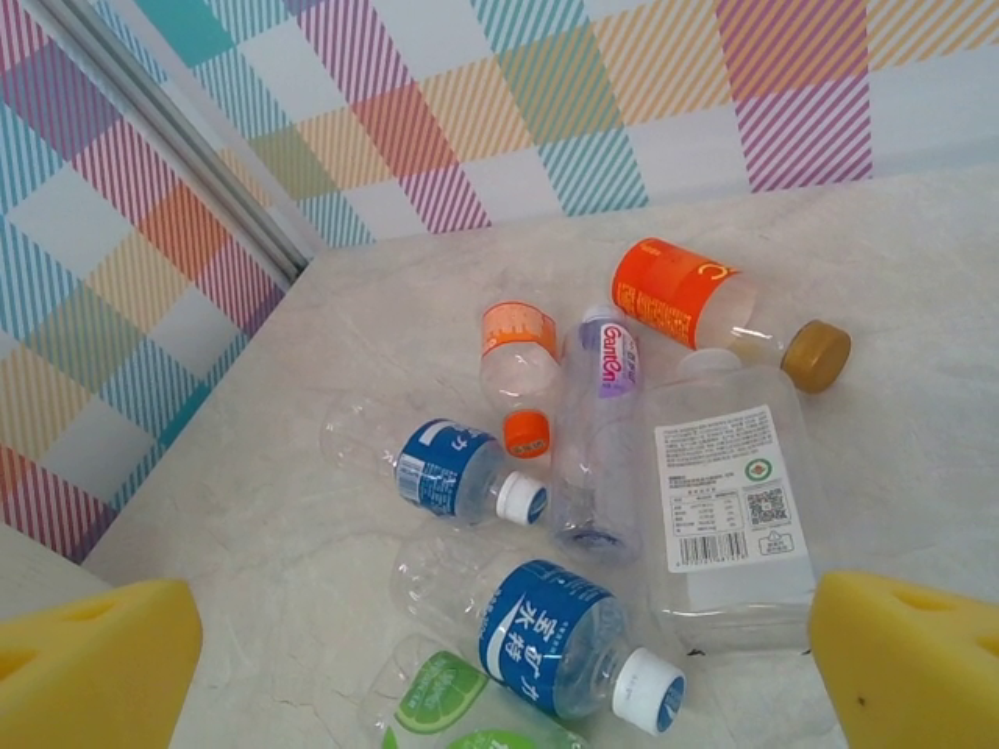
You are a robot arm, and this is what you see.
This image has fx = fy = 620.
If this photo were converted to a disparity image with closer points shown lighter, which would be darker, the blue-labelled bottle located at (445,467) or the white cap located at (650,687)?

the blue-labelled bottle

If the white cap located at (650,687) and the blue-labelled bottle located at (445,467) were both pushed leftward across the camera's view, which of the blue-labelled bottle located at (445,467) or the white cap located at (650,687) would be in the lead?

the blue-labelled bottle

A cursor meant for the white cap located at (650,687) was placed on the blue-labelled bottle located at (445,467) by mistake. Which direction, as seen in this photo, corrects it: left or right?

right

